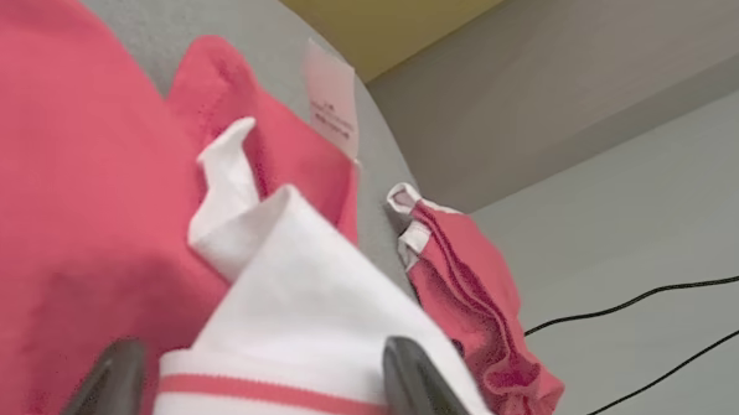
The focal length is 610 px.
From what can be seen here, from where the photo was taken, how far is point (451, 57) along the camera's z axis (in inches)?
32.21

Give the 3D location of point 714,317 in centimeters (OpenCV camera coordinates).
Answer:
(51.1, 16.9, 98.3)

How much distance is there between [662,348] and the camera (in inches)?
39.48

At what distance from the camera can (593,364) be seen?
3.398 feet

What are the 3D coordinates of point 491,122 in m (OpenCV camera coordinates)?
(0.146, -0.101, 0.810)

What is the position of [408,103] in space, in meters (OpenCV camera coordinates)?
(0.046, -0.131, 0.832)

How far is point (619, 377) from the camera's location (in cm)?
101.2

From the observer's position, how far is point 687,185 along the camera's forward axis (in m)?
1.010

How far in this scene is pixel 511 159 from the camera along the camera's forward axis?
801mm

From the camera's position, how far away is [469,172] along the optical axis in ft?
2.665

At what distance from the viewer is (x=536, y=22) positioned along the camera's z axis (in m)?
0.793

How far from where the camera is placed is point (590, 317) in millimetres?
1040
